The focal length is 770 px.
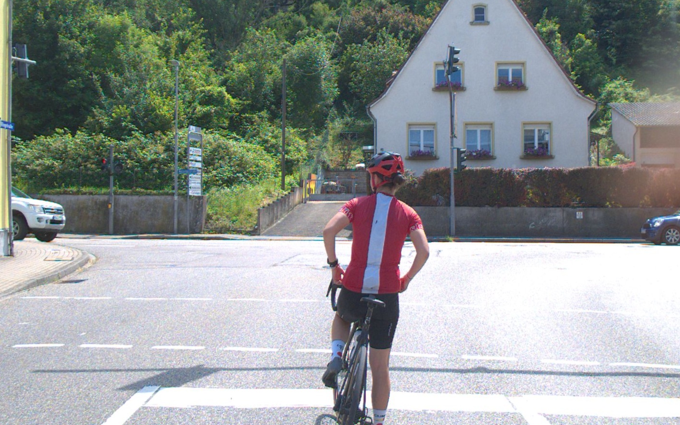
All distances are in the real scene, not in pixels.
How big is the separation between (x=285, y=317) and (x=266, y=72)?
45.3 m

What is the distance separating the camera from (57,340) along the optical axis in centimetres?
803

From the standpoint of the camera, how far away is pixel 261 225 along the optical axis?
30.8 meters

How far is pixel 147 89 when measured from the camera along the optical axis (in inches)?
1431

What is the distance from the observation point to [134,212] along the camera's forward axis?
103 ft

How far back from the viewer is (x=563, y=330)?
8.58 metres

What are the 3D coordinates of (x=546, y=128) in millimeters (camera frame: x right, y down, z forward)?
(9313, -3620, 34644)

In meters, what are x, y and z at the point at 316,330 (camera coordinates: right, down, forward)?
(-0.24, 1.18, 8.13)

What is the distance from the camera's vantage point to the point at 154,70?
44.1 m

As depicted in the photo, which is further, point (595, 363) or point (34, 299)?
point (34, 299)

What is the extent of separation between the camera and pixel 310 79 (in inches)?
2148

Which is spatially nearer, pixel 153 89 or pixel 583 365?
pixel 583 365

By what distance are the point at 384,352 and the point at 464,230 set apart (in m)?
25.3

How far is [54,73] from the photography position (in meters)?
40.3

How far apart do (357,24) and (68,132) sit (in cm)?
3234

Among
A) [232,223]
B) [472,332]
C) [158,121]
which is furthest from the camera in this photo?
[158,121]

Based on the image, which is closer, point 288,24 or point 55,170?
point 55,170

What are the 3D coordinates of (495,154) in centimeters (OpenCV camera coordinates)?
(700, -249, 3460)

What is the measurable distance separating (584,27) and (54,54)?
47.7 m

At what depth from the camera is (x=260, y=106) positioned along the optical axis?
54.3 metres

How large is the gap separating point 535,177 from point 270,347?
23417 millimetres

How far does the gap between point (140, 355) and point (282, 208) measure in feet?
93.0

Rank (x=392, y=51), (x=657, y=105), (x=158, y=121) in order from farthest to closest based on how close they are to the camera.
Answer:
1. (x=392, y=51)
2. (x=657, y=105)
3. (x=158, y=121)
